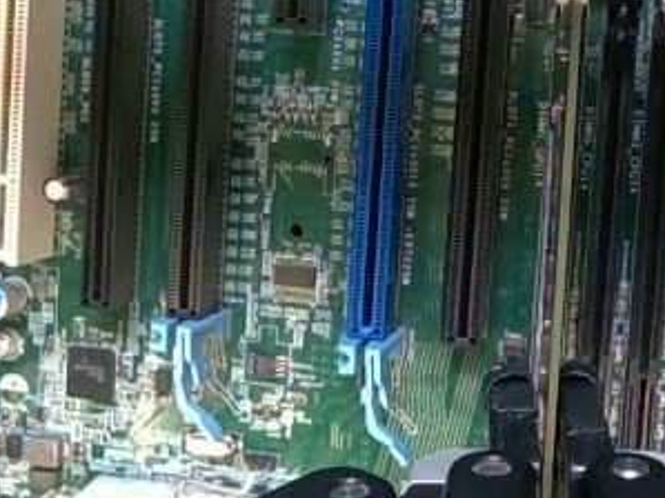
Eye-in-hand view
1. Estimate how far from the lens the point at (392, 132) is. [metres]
Approx. 0.19 metres.
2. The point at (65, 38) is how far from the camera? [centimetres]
Approx. 21 centimetres.
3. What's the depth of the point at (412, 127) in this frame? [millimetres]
Approx. 191 millimetres.
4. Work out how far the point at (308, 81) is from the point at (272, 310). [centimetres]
Approx. 5 centimetres.
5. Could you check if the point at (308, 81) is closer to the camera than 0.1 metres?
No.
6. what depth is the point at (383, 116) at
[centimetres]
Approx. 19 centimetres.
